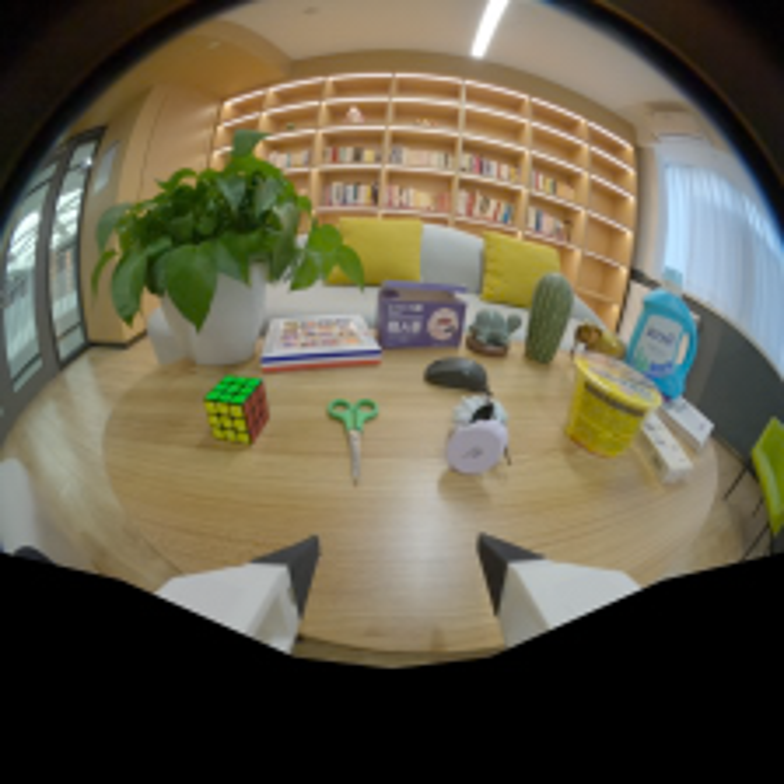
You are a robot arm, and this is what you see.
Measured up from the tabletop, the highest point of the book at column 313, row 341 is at 3 cm.
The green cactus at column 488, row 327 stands 7 cm high.
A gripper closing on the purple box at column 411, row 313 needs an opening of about 11 cm.
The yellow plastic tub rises 10 cm from the tabletop.
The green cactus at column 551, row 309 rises 16 cm from the tabletop.
